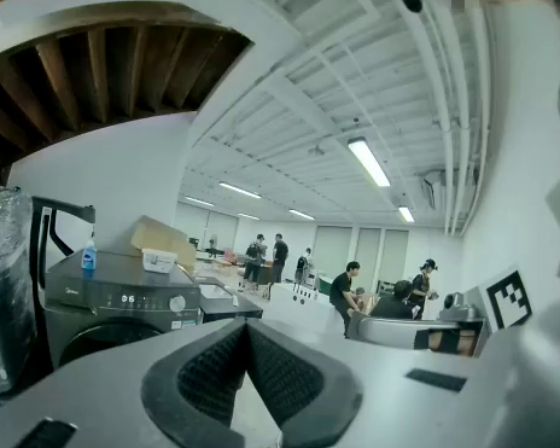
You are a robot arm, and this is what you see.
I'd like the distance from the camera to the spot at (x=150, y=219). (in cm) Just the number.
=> 162.1
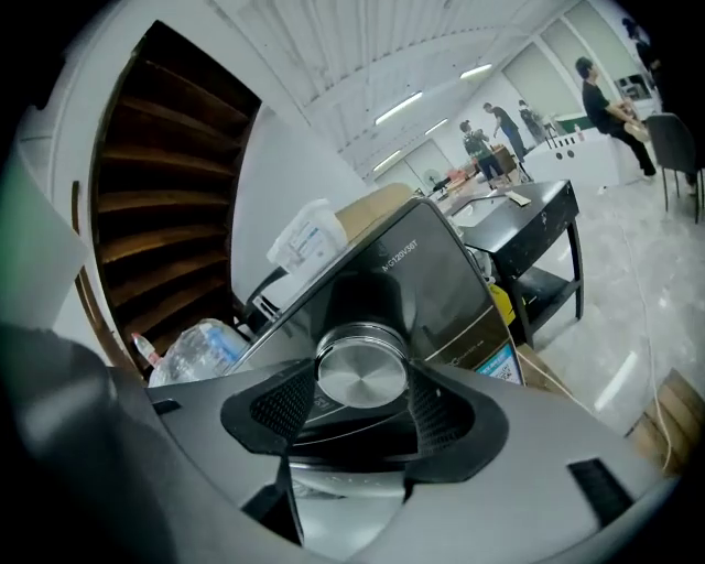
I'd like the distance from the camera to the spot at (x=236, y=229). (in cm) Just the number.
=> 141.5
